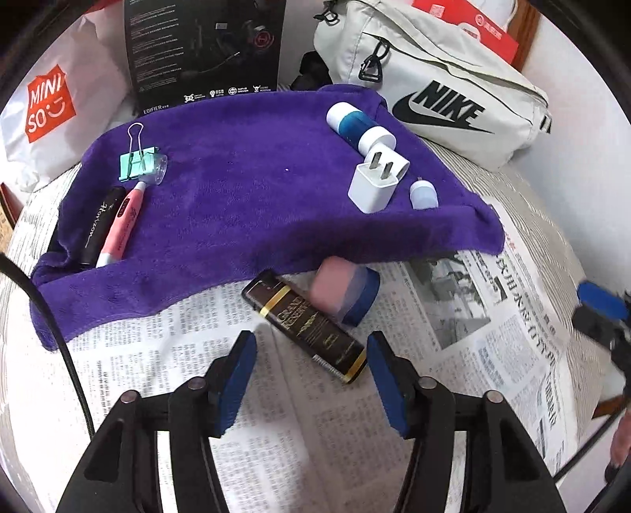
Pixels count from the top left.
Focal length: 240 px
[request] the depth at the spot at pixel [482, 298]? Measure in millimeters. No need to be exact. Just the number.
[reply] 160
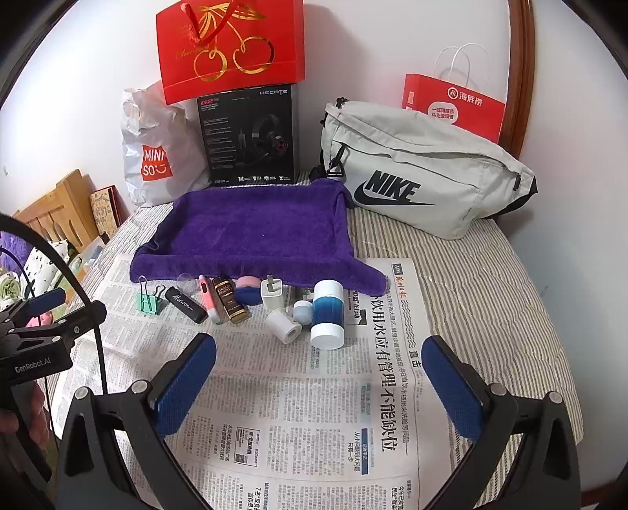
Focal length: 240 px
[request] the depth at the spot at pixel [236, 375]? Measure in millimeters. No need to be exact. Just the number.
[reply] 230
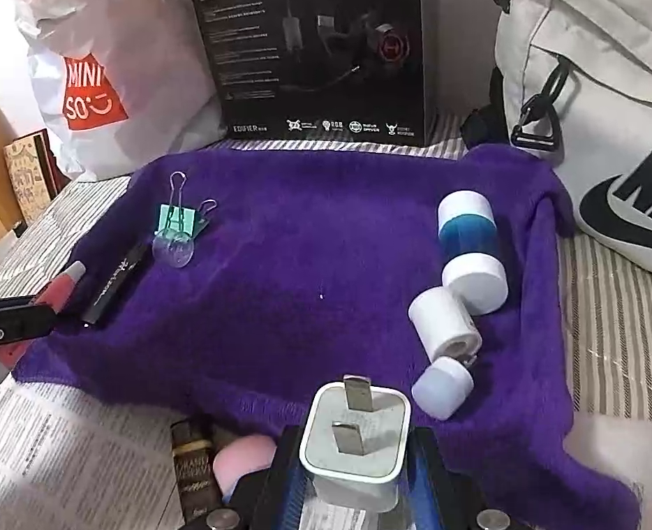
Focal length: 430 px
[request] the depth at the spot at pixel [549, 355]? Measure in millimeters. No need to be exact. Just the number.
[reply] 173
